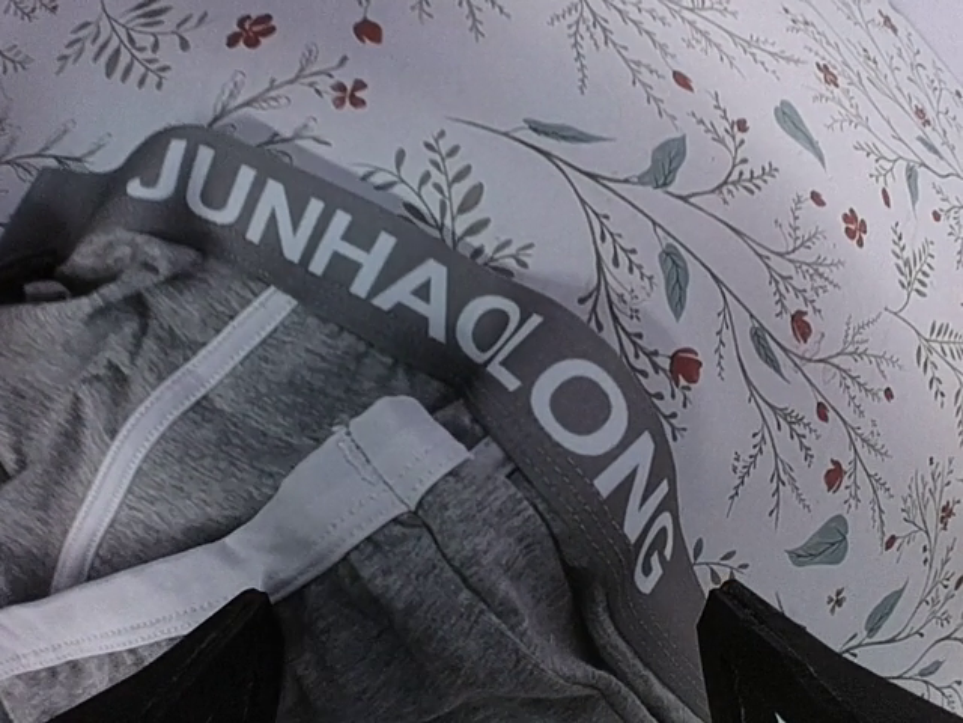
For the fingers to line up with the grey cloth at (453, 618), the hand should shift 0.8 centimeters left.
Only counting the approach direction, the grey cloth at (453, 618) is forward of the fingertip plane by 0.6 centimeters.
